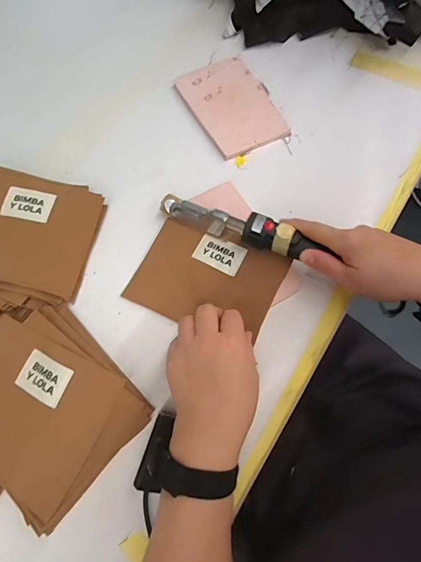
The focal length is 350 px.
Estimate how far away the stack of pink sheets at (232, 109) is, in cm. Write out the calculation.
Opposite edges: (205, 66), (260, 147)
True size ≈ 14.6 cm
Size in pixels = √((260 − 205)² + (147 − 66)²) = 98 px
Distance from the camera = focal length × true size / size in pixels = 350 × 14.6 / 98 = 52.1 cm
